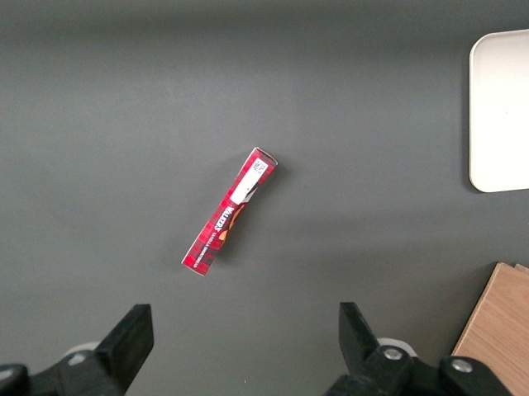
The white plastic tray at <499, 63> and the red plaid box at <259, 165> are 17.2 in apart.
